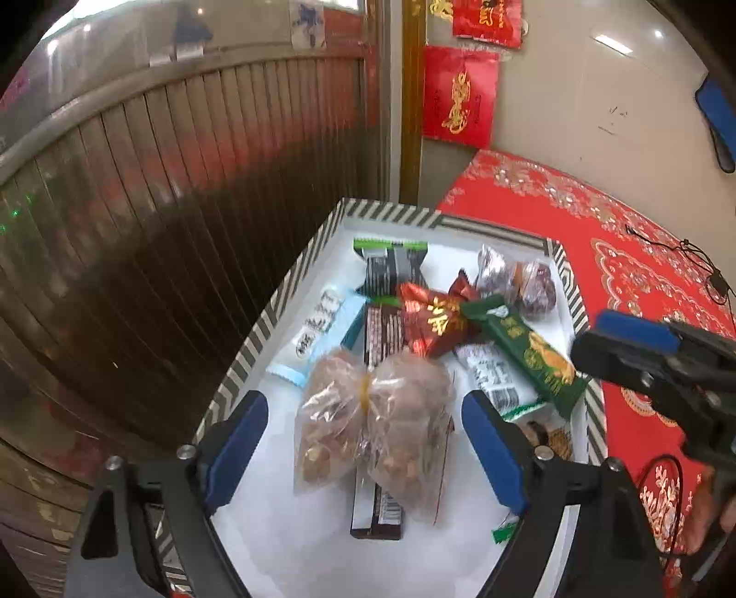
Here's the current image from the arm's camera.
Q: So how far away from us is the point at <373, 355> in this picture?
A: The point at <373, 355> sits about 16.6 cm away.
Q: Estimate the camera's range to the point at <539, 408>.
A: Looks like 12.7 cm.
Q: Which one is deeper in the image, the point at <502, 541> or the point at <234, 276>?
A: Farther: the point at <234, 276>
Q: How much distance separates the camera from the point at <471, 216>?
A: Roughly 31.1 cm.
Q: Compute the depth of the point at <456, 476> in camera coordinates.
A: 13.5 cm, roughly.
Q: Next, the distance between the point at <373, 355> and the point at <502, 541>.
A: Roughly 13.6 cm.
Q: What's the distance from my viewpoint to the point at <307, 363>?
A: I'd say 16.4 cm.
